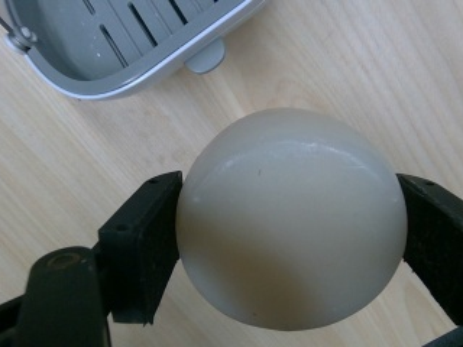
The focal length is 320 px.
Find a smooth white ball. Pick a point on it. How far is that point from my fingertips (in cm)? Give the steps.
Where the fingertips would meet: at (284, 197), depth ~ 11.2 cm
Smooth white ball: at (292, 219), depth ~ 7.4 cm
Forward = object depth - fingertip depth = 7.4 - 11.2 = -3.8 cm
Right of the fingertips ~ -0.1 cm
Down from the fingertips ~ 0.2 cm
Total distance = sqrt(forward**2 + right**2 + down**2) = sqrt((-3.8)**2 + (-0.1)**2 + 0.2**2) = 3.8 cm
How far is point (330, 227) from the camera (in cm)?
7.5
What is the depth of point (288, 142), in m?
0.071
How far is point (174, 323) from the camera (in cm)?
23.2
